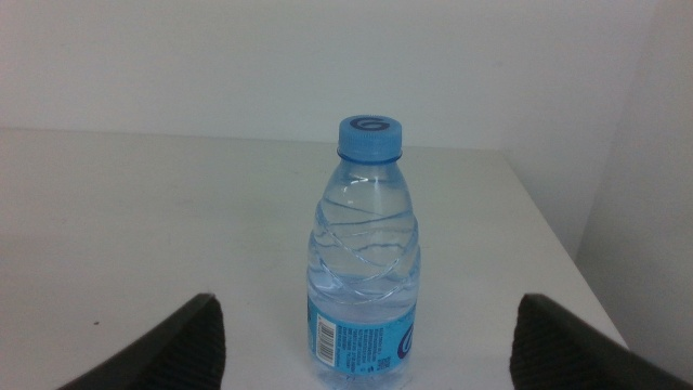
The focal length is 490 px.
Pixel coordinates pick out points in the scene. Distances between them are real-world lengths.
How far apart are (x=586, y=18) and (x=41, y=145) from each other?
2.155 ft

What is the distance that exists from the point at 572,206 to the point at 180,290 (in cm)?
55.0

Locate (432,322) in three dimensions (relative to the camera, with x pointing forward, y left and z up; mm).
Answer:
(348, -61, -91)

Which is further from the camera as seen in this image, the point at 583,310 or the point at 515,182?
the point at 515,182

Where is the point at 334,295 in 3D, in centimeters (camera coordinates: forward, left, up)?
(25.6, 0.6, -5.3)

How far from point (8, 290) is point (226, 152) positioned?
0.293 m

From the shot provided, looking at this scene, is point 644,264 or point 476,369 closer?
point 476,369

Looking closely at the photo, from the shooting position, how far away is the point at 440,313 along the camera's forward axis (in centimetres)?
35.7

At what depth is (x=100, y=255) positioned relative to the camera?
0.404m

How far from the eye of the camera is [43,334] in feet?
1.063

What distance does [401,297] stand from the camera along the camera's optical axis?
0.259m

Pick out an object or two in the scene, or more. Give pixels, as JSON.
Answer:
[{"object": "upright water bottle", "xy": [366, 254]}]

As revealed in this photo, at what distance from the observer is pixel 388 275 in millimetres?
248

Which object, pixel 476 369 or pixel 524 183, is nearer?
pixel 476 369

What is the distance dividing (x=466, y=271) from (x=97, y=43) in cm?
50.4

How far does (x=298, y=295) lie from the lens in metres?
0.370

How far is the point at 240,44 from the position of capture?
1.938 ft

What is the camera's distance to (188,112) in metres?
0.634
